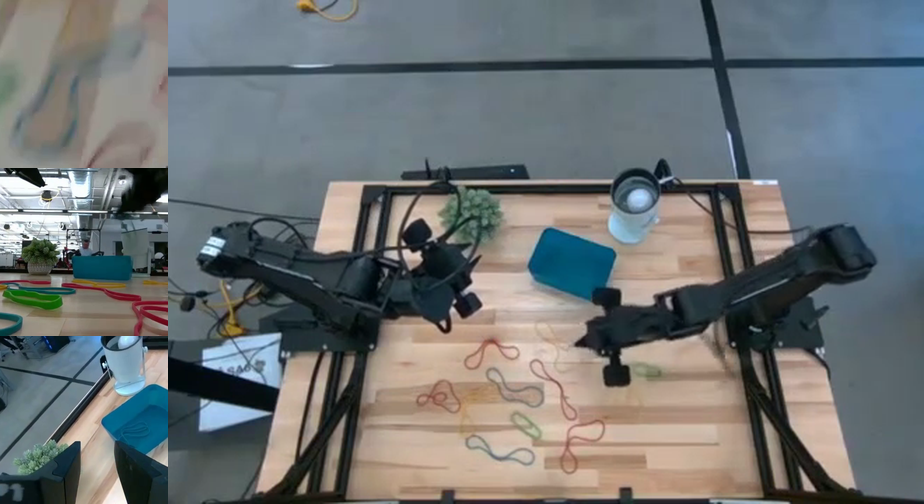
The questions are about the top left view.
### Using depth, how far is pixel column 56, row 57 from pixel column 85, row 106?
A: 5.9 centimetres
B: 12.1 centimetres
A

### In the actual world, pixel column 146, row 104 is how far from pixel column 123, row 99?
2.0 centimetres

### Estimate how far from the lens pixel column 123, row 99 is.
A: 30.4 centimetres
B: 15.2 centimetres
A

